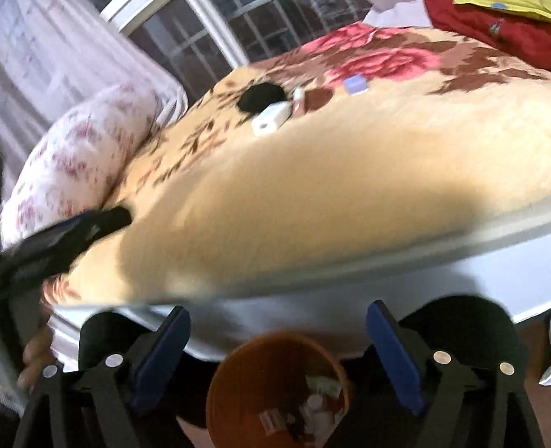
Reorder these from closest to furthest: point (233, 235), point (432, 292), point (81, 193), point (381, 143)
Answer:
point (381, 143)
point (233, 235)
point (432, 292)
point (81, 193)

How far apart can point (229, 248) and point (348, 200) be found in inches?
3.65

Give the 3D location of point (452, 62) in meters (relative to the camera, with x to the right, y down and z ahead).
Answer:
(0.269, -0.256, 0.263)

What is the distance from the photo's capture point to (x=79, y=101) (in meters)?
0.682

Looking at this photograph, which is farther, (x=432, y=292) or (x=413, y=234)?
(x=432, y=292)

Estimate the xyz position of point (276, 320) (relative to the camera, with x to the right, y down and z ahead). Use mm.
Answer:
(1, 132, 332)

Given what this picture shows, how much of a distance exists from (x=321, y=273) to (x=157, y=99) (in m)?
0.854

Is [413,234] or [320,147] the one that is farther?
[320,147]

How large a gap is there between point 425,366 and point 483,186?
11.5 centimetres

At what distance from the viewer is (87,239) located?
0.127 meters

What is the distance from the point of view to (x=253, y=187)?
0.642 ft

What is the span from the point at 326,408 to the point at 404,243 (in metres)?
0.462

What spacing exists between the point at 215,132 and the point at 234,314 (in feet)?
1.015

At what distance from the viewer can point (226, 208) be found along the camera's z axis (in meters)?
0.197

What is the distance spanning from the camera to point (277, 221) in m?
0.172

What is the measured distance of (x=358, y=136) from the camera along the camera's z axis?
182mm

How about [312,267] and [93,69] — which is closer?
[312,267]

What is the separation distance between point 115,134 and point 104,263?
44.7 centimetres

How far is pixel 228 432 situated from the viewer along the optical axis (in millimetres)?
320

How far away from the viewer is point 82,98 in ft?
2.210

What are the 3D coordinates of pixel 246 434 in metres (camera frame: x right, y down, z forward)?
(-0.056, 0.389, 0.355)

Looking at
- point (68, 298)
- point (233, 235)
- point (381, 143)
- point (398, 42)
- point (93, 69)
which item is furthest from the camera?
point (93, 69)

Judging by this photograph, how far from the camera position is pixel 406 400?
2.46 inches
